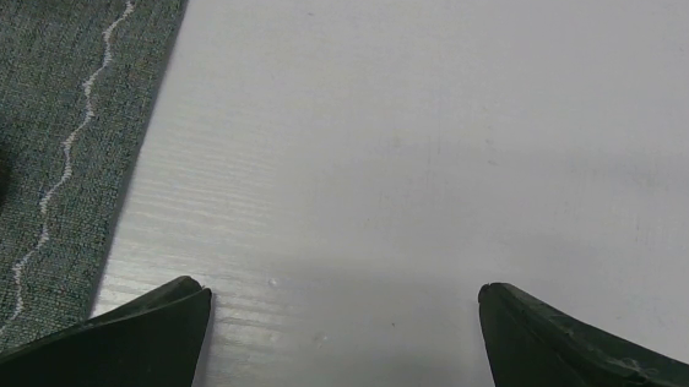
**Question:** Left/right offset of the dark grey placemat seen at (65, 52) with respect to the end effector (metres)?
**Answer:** left 0.099 m

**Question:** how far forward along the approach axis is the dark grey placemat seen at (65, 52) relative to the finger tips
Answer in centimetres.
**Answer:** approximately 7.6 cm

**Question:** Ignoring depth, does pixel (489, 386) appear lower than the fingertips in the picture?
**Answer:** yes

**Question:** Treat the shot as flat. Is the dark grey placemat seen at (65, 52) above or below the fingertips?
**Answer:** above

